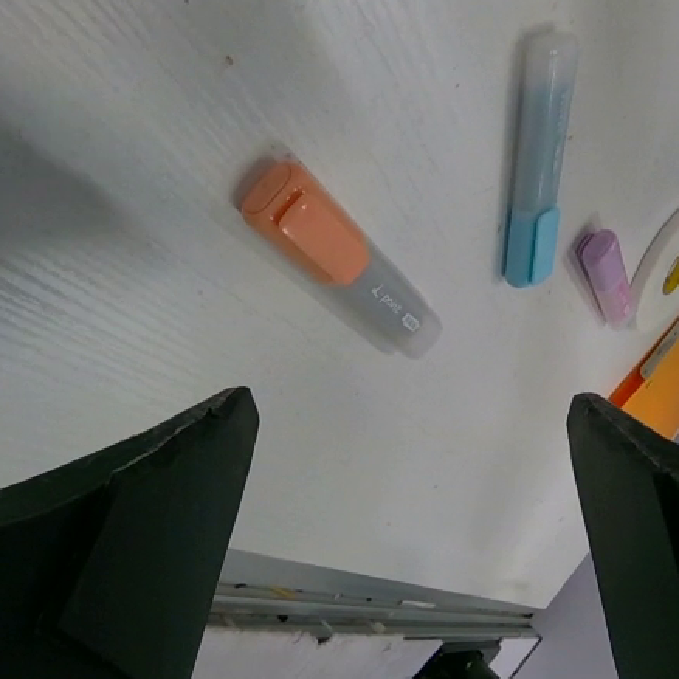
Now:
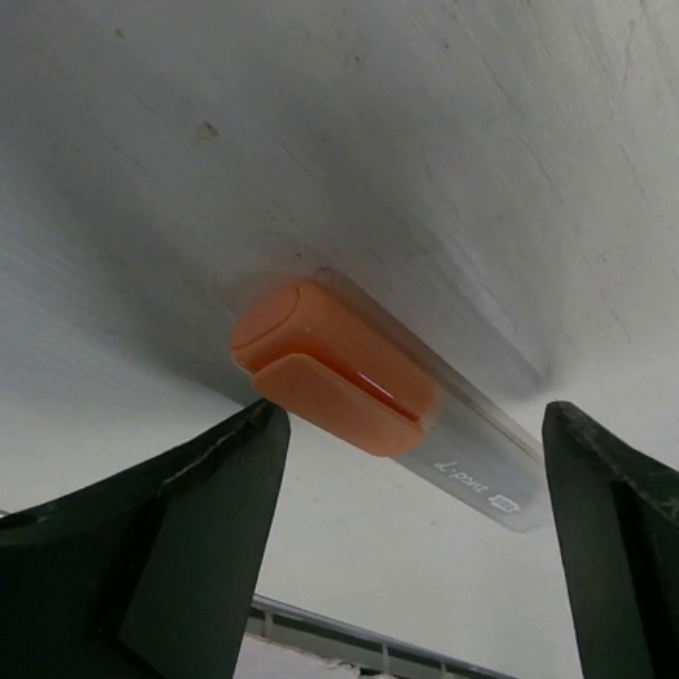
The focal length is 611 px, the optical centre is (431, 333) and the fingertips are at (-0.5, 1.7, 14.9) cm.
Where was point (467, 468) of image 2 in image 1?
[389, 291]
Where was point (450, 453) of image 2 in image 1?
[378, 279]
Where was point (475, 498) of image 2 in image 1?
[390, 320]
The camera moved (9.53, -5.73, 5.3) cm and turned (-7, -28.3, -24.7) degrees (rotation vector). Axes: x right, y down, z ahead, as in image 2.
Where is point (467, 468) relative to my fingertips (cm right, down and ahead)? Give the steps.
In image 1: (389, 291)
Lens distortion: small
Without the rotation = (389, 291) rotated by (7, 28.3, 24.7) degrees = (743, 263)
Disparity in x = 743 − 467 = 276 px
Pixels from centre = 743 − 431 = 312 px
Depth = (focal length × move right − pixels from centre × move ahead) ÷ disparity = (611 × 9.53 − 312 × 5.3) ÷ 276 = (5822.83 − 1653.6) ÷ 276 = 4169.23 ÷ 276 = 15.1 cm
Right of the camera = (x − centre x) × depth ÷ focal length = (467 − 431) × 15.1 ÷ 611 = 0.9 cm
Down from the camera = (y − centre y) × depth ÷ focal length = (468 − 333) × 15.1 ÷ 611 = 3.3 cm
Offset = (right, down, depth) − fingertips = (0.9, 3.3, 15.1) − (-0.5, 1.7, 14.9) = (1.4, 1.6, 0.2) cm
Between the fingers? maybe
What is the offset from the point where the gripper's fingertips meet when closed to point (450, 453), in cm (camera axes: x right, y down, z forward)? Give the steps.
In image 1: (378, 279)
Lens distortion: small
Without the rotation = (378, 279) rotated by (7, 28.3, 24.7) degrees = (737, 246)
Disparity in x = 737 − 450 = 287 px
Pixels from centre = 737 − 431 = 306 px
Depth = (focal length × move right − pixels from centre × move ahead) ÷ disparity = (611 × 9.53 − 306 × 5.3) ÷ 287 = (5822.83 − 1621.8) ÷ 287 = 4201.03 ÷ 287 = 14.6 cm
Right of the camera = (x − centre x) × depth ÷ focal length = (450 − 431) × 14.6 ÷ 611 = 0.5 cm
Down from the camera = (y − centre y) × depth ÷ focal length = (453 − 333) × 14.6 ÷ 611 = 2.9 cm
Offset = (right, down, depth) − fingertips = (0.5, 2.9, 14.6) − (-0.5, 1.7, 14.9) = (1.0, 1.2, -0.3) cm
Between the fingers? yes
